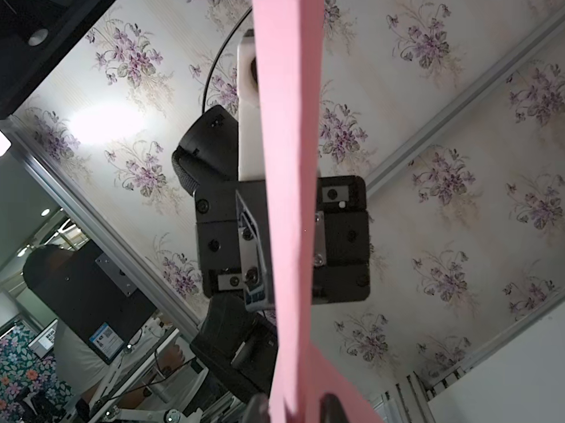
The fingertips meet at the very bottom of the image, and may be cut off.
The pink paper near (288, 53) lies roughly 79 millimetres from the fingertips.
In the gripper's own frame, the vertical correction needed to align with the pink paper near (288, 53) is 79 millimetres up.
